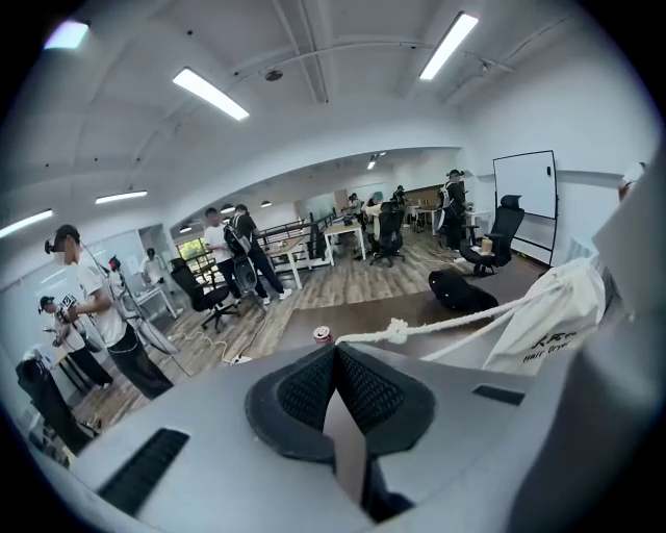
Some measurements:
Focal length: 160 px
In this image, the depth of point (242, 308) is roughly 2.33 m.
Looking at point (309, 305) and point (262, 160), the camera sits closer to point (309, 305).
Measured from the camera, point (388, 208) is 2.34 m away.
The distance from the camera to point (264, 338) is 1.62 m.
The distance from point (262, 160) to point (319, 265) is 2.55 m.
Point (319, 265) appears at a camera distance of 3.43 m.
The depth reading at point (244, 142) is 2.50 m.
